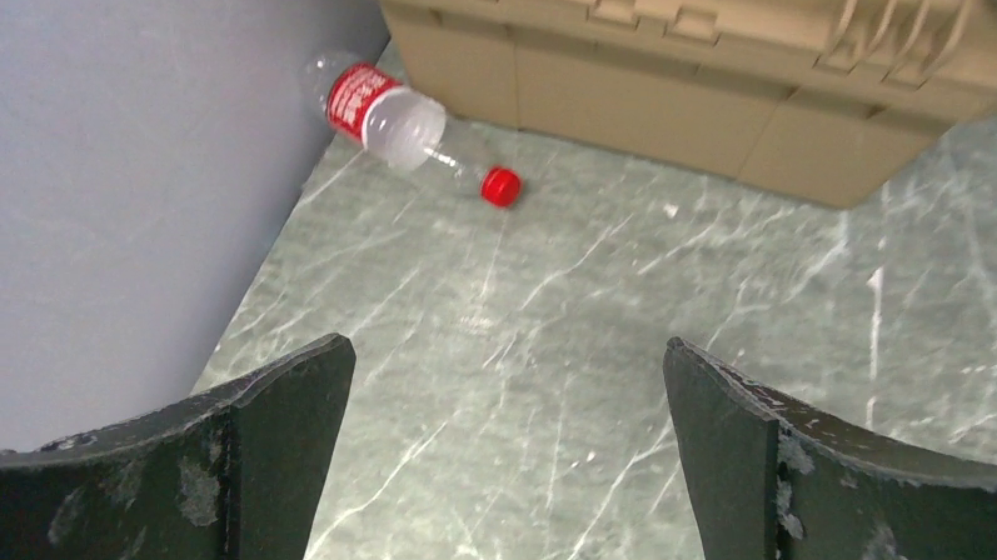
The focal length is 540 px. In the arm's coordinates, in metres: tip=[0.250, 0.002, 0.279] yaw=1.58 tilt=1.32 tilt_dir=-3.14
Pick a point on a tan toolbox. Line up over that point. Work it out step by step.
Tan toolbox: pixel (782, 84)
Going straight down, the gripper lands at: (515, 461)
Gap right in the image ≈ 0.173 m
Gap up in the image ≈ 0.221 m
Image right, in the arm's axes = (cos(yaw), sin(yaw)) = (cos(1.58), sin(1.58)) = (-0.009, 1.000)
Image up, in the arm's axes = (-sin(yaw), cos(yaw)) = (-1.000, -0.009)
Move = gap right · image right + gap up · image up = 0.173 · (-0.009, 1.000) + 0.221 · (-1.000, -0.009) = (-0.223, 0.171) m
Target = tip + move = (0.250, 0.002) + (-0.223, 0.171) = (0.027, 0.173) m
Length of the move = √((-0.223)² + 0.171²) = 0.281 m
Lined up before the move (within 0.02 m)? 0.281 ≥ 0.02, so no
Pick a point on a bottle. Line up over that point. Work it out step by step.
Bottle: pixel (388, 116)
Going straight down, the gripper lands at: (515, 461)
Gap right in the image ≈ -0.113 m
Gap up in the image ≈ 0.272 m
Image right, in the arm's axes = (cos(yaw), sin(yaw)) = (cos(1.58), sin(1.58)) = (-0.009, 1.000)
Image up, in the arm's axes = (-sin(yaw), cos(yaw)) = (-1.000, -0.009)
Move = gap right · image right + gap up · image up = -0.113 · (-0.009, 1.000) + 0.272 · (-1.000, -0.009) = (-0.271, -0.115) m
Target = tip + move = (0.250, 0.002) + (-0.271, -0.115) = (-0.021, -0.113) m
Length of the move = √((-0.271)² + (-0.115)²) = 0.294 m
Lined up before the move (within 0.02 m)? 0.294 ≥ 0.02, so no
